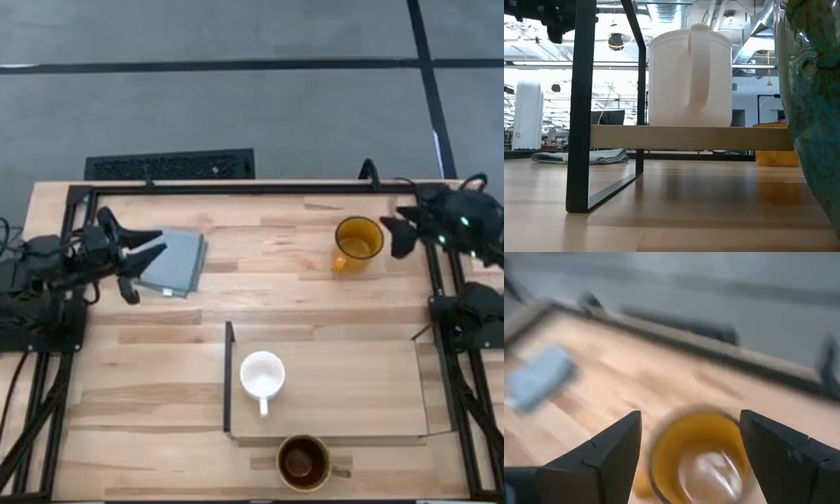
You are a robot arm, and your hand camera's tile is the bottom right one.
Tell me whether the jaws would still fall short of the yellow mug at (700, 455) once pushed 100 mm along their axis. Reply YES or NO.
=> YES.
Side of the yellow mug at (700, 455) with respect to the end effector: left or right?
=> right
